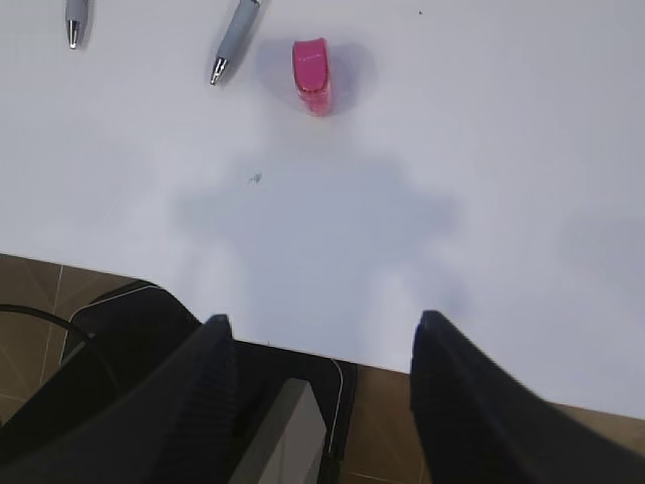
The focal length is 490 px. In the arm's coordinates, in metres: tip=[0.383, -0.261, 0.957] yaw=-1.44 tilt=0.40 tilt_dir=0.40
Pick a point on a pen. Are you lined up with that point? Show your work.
Pen: pixel (240, 30)
Going straight down, the gripper lands at: (347, 254)
Gap right in the picture ≈ -0.064 m
Gap up in the picture ≈ 0.134 m
Picture right, in the arm's axes = (cos(yaw), sin(yaw)) = (cos(-1.44), sin(-1.44)) = (0.130, -0.991)
Picture up, in the arm's axes = (-sin(yaw), cos(yaw)) = (0.991, 0.130)
Move = gap right * picture right + gap up * picture up = -0.064 * (0.130, -0.991) + 0.134 * (0.991, 0.130) = (0.124, 0.081) m
Goal = tip + move = (0.383, -0.261) + (0.124, 0.081) = (0.507, -0.180) m
Distance to move = sqrt(0.124^2 + 0.081^2) = 0.148 m
Lined up (within 0.02 m)? 0.148 >= 0.02, so no
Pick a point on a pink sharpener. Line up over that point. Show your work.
Pink sharpener: pixel (312, 75)
Going straight down, the gripper lands at: (347, 254)
Gap right in the picture ≈ -0.016 m
Gap up in the picture ≈ 0.098 m
Picture right, in the arm's axes = (cos(yaw), sin(yaw)) = (cos(-1.44), sin(-1.44)) = (0.130, -0.991)
Picture up, in the arm's axes = (-sin(yaw), cos(yaw)) = (0.991, 0.130)
Move = gap right * picture right + gap up * picture up = -0.016 * (0.130, -0.991) + 0.098 * (0.991, 0.130) = (0.095, 0.029) m
Goal = tip + move = (0.383, -0.261) + (0.095, 0.029) = (0.478, -0.232) m
Distance to move = sqrt(0.095^2 + 0.029^2) = 0.099 m
Already lined up (within 0.02 m)? 0.099 >= 0.02, so no
